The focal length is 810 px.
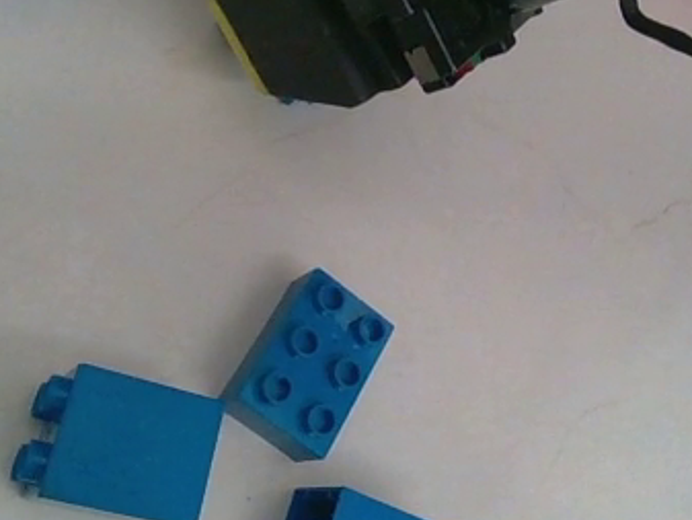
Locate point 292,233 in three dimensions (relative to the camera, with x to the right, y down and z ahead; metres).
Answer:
(-0.018, -0.009, 0.267)

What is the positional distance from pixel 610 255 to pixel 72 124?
0.710ft

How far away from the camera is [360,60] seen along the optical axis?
214mm

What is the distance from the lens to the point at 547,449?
293mm

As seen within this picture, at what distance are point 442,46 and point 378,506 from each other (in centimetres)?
12.3

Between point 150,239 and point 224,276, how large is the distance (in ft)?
0.08

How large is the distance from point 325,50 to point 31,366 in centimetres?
11.6

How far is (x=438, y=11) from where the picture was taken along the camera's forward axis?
189 millimetres

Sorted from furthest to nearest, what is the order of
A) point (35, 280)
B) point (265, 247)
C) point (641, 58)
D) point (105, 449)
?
1. point (641, 58)
2. point (265, 247)
3. point (35, 280)
4. point (105, 449)

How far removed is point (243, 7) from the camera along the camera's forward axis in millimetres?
223

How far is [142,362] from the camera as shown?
0.768 feet

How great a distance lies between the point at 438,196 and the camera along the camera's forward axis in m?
0.30

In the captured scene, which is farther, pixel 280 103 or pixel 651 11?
pixel 651 11

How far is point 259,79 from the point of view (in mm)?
239

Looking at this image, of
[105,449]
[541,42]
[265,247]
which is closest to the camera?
[105,449]

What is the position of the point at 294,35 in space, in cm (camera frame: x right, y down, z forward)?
(-1.4, -6.1, 21.7)

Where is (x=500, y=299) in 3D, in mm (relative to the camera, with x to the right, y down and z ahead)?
(57, 14, 301)

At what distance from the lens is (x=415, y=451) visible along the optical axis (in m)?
0.27

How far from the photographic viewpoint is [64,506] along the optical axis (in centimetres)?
21.5

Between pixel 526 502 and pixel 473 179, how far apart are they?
0.12 metres

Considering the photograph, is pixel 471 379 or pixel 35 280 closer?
pixel 35 280

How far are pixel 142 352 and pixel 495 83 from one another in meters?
0.18

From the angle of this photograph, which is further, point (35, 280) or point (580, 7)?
point (580, 7)
